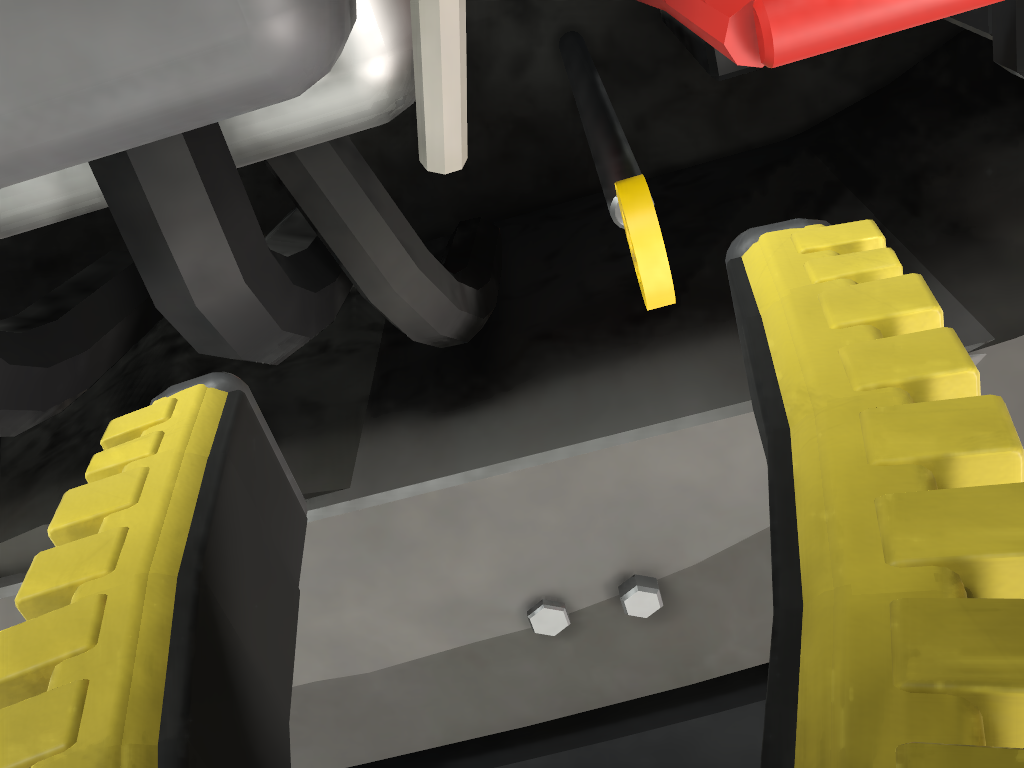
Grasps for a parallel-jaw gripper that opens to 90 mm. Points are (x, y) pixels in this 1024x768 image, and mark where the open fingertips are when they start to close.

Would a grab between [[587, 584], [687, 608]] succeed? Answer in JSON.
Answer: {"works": true}

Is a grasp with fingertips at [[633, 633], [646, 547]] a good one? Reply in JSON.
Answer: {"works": true}

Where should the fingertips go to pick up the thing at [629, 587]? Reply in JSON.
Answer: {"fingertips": [[591, 599], [687, 583]]}

